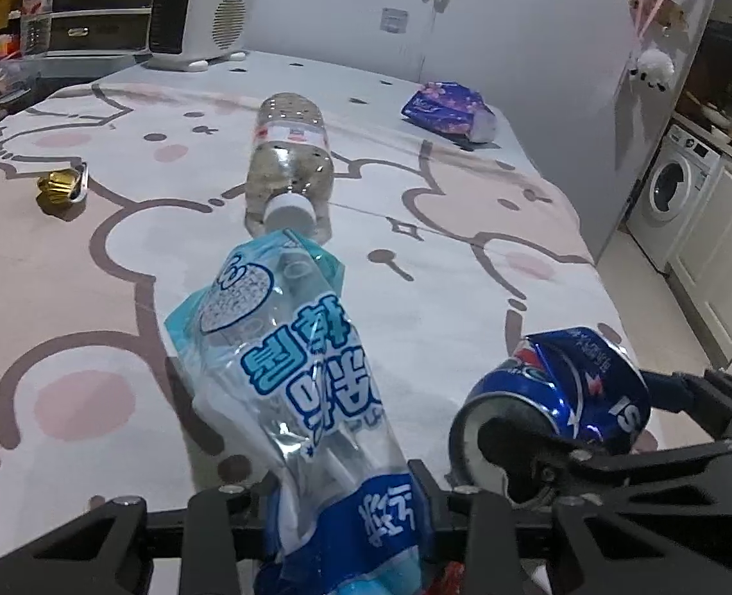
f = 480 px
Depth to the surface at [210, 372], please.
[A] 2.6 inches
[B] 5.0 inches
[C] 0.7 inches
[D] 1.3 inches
[B]

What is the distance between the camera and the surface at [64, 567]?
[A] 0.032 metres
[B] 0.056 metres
[B]

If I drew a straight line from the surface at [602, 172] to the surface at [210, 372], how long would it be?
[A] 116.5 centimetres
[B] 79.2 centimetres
[A]

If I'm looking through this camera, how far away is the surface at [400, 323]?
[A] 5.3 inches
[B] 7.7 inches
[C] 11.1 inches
[C]

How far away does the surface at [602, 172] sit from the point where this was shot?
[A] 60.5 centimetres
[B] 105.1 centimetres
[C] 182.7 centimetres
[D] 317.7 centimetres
[B]

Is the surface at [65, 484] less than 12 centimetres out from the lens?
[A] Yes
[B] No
[B]

